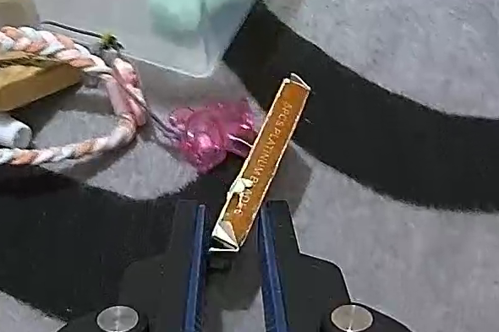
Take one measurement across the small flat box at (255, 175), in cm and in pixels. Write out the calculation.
Physical size: about 5.8 cm
Edge pixels: (216, 265), (298, 78)
Size in the image = sqrt((298 - 216)^2 + (265 - 78)^2) = 204 px
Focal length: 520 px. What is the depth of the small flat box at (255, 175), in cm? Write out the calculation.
Depth = focal length * physical size / size in the image = 520 * 5.8 / 204 = 14.8 cm
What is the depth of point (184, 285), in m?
0.088
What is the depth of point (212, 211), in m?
0.146
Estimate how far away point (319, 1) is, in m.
0.200
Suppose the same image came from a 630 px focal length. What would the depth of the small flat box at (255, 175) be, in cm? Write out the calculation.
Depth = focal length * physical size / size in the image = 630 * 5.8 / 204 = 17.9 cm
